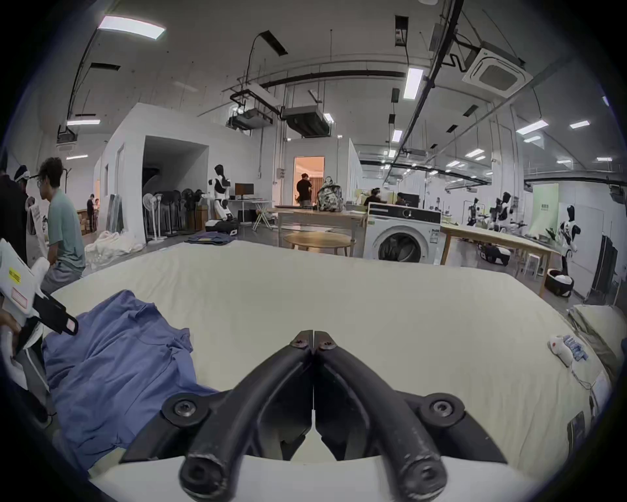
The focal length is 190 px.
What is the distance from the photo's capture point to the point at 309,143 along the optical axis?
229.90 inches

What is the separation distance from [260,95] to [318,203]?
3677 millimetres

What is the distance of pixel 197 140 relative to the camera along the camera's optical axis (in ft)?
11.722

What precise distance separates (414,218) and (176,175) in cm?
631.7

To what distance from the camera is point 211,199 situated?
3.353 metres

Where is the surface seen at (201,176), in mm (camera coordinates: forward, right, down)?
(4193, -3043, -2021)

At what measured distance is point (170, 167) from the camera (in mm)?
4411

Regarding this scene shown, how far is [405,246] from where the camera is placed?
134.7cm

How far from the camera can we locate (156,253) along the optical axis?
2.376 ft

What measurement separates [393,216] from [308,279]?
938 millimetres

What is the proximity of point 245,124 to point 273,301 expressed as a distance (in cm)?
641.9

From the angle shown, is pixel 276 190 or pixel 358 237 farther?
pixel 276 190

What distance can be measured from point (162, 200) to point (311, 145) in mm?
4962

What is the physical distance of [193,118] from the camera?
321.2 centimetres

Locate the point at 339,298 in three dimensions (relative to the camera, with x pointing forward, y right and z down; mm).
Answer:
(534, 77, 140)

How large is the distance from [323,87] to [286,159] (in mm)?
3058

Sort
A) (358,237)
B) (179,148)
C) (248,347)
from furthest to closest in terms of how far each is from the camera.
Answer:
1. (179,148)
2. (358,237)
3. (248,347)

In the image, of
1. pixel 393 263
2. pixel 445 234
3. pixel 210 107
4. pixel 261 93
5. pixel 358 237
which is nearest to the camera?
pixel 393 263

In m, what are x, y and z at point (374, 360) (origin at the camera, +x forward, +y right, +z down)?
(0.305, 0.117, 0.210)

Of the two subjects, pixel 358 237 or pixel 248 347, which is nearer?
pixel 248 347

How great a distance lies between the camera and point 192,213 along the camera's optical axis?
3.975 metres

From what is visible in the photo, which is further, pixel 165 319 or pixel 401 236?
pixel 401 236

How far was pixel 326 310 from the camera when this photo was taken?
46.8 cm
